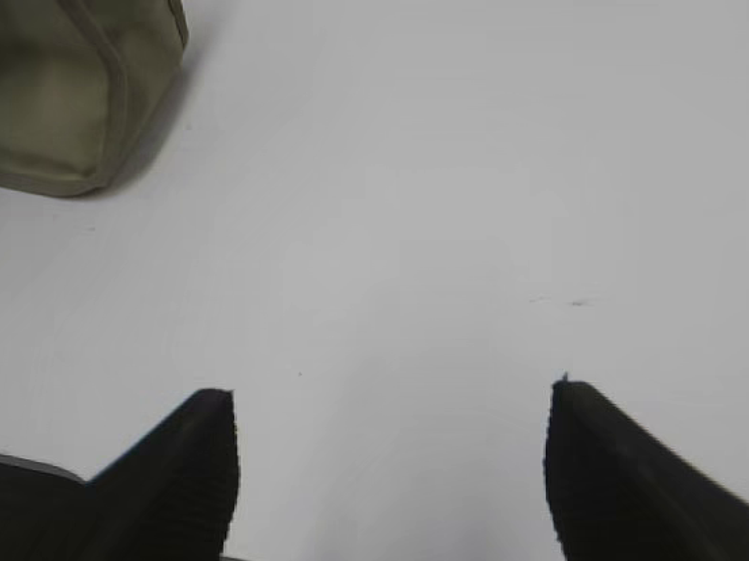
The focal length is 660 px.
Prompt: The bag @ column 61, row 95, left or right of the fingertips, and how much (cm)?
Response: left: 18.7 cm

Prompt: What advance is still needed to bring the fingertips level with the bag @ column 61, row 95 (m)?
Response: 0.307 m

